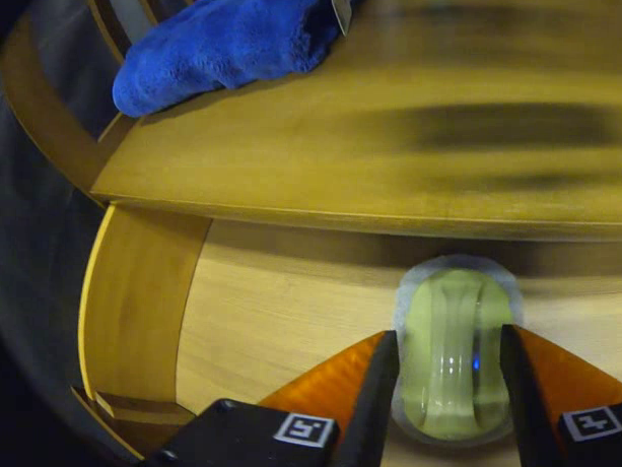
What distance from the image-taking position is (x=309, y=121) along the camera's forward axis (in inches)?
5.35

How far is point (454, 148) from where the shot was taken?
9.7cm

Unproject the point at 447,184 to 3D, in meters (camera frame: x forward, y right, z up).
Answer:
(0.092, 0.041, 0.017)

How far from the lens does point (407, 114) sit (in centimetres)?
11.4

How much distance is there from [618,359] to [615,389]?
0.313ft

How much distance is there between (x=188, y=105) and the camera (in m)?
0.209

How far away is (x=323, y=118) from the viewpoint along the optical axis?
0.133m

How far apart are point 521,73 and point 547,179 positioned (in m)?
0.066

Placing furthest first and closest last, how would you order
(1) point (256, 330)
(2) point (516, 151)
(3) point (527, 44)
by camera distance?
(1) point (256, 330)
(3) point (527, 44)
(2) point (516, 151)

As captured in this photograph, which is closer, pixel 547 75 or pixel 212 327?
pixel 547 75

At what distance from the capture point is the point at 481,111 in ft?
0.327

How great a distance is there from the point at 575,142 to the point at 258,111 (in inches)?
5.80

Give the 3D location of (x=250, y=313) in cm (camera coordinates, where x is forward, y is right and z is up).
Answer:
(23.9, -5.1, -6.8)

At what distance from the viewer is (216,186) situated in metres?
0.143

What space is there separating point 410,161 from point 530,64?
8.2 centimetres

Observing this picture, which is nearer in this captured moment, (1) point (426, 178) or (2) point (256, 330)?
(1) point (426, 178)

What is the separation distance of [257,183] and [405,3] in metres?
0.191

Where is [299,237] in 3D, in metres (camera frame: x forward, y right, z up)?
(0.246, -0.009, -0.003)

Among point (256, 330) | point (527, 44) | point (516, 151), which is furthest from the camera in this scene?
point (256, 330)

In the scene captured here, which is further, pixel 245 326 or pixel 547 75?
pixel 245 326

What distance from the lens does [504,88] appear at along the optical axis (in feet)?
0.328

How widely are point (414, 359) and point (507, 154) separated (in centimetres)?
11.0

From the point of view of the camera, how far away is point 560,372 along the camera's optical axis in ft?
0.244
